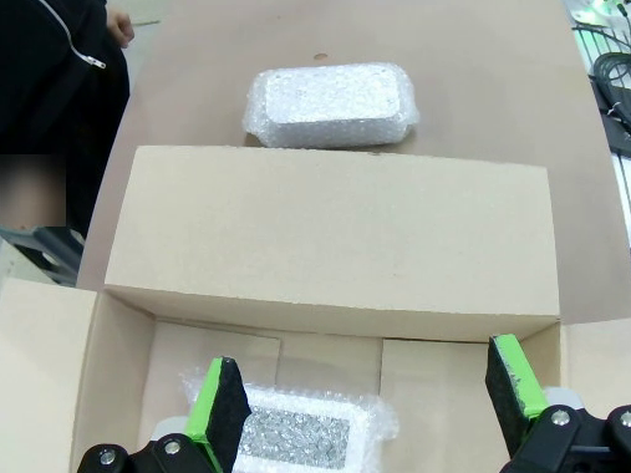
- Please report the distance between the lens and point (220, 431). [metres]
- It's 0.11 m away.
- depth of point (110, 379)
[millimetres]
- Approximately 332 mm.
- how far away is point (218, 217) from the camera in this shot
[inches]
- Somewhere near 13 in.
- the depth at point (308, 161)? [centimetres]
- I'd estimate 34 cm.
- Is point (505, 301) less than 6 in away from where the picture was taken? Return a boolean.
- false
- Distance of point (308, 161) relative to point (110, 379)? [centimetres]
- Straight line: 24 cm.
